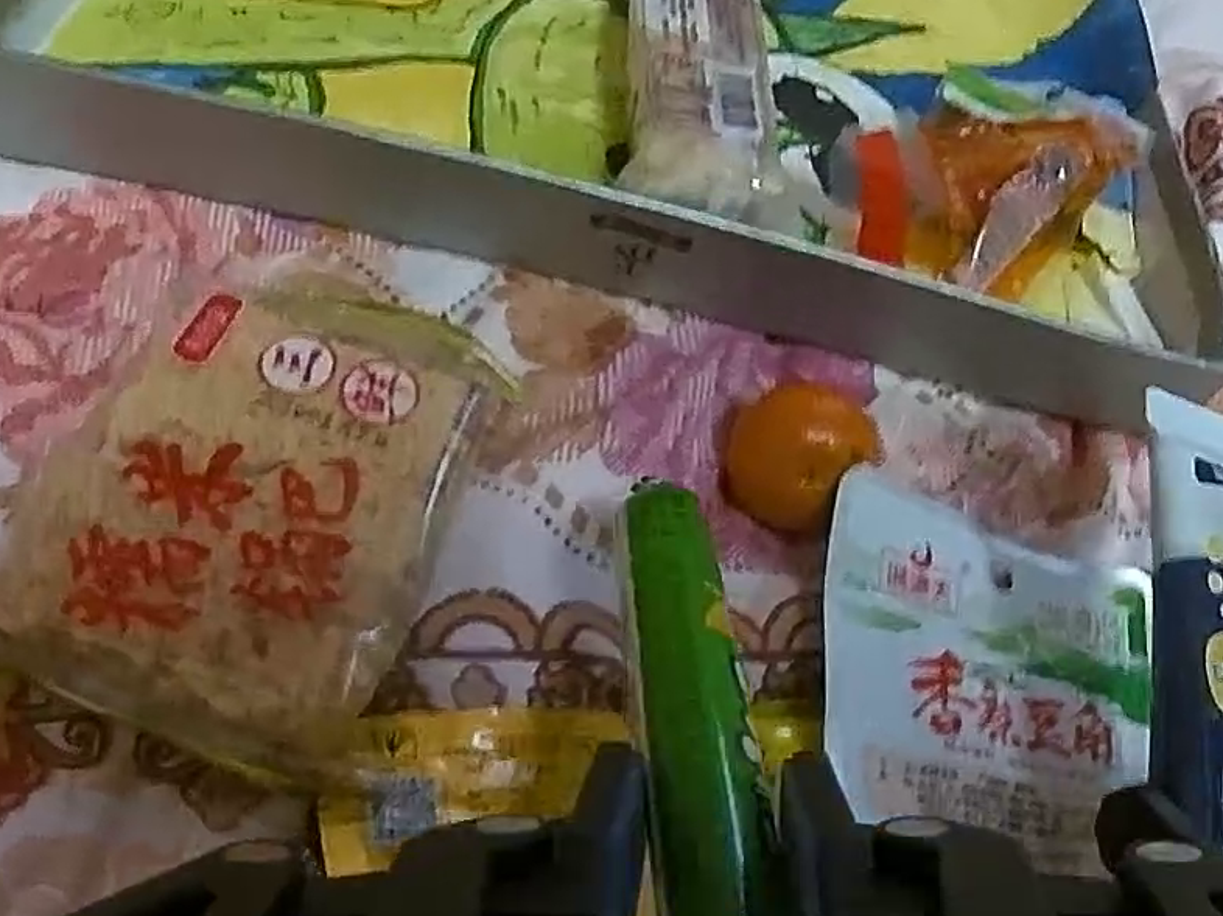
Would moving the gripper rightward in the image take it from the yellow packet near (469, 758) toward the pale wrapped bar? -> Yes
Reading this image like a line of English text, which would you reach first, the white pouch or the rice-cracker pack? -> The rice-cracker pack
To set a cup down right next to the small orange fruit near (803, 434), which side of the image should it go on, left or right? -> Right
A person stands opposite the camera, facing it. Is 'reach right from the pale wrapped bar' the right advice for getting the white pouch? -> No
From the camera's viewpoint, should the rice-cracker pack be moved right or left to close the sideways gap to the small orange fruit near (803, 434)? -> Right
